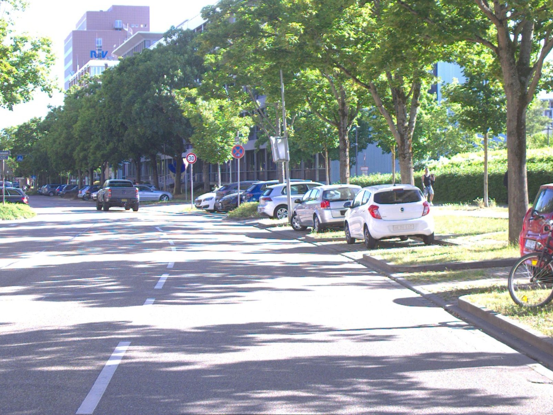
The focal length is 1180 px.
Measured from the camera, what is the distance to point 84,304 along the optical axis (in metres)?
15.3

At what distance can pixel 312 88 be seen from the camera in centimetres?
4336

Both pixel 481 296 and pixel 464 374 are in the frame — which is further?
pixel 481 296

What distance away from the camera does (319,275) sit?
2013 cm

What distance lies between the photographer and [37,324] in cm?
1330

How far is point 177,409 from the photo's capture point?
817cm

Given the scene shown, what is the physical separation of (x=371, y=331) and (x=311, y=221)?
25995 millimetres

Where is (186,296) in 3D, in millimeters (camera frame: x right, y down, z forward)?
(-1243, 1226, 16375)

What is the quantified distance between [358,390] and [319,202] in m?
28.2

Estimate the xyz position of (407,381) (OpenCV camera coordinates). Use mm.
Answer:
(1044, 1381, 9463)

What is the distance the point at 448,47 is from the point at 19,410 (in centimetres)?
1891

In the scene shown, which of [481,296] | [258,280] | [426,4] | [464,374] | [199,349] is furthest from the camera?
[426,4]

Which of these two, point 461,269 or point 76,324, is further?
point 461,269

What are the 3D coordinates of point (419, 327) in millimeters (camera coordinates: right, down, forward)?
(1576, 1314, 13068)

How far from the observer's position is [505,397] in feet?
28.9

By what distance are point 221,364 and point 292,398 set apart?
1576 mm

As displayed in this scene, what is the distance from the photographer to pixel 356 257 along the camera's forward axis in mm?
25705

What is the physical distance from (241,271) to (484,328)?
8303mm

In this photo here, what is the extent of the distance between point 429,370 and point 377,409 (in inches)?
74.9

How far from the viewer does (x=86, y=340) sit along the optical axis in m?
11.7

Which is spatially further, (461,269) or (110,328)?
(461,269)

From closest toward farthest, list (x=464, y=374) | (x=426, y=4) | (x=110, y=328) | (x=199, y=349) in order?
(x=464, y=374)
(x=199, y=349)
(x=110, y=328)
(x=426, y=4)

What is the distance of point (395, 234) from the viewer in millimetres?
27642
